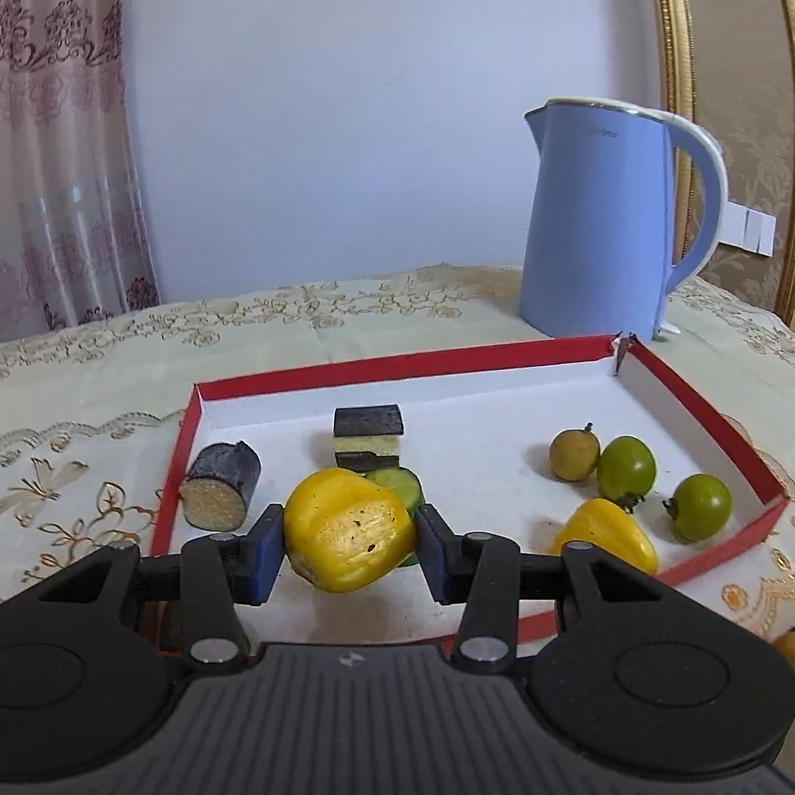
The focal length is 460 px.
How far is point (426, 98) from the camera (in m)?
0.80
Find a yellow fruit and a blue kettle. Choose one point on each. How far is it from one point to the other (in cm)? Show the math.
Yellow fruit: at (348, 529), depth ~ 13.0 cm
Blue kettle: at (598, 272), depth ~ 35.2 cm
Difference in the image plane ~ 26.7 cm
Depth difference = 35.2 - 13.0 = 22.2 cm
Straight-line distance = sqrt(difference in the image plane**2 + depth difference**2) = sqrt(26.7**2 + 22.2**2) = 34.7 cm
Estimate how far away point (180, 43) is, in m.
0.81
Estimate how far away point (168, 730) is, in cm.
4.3
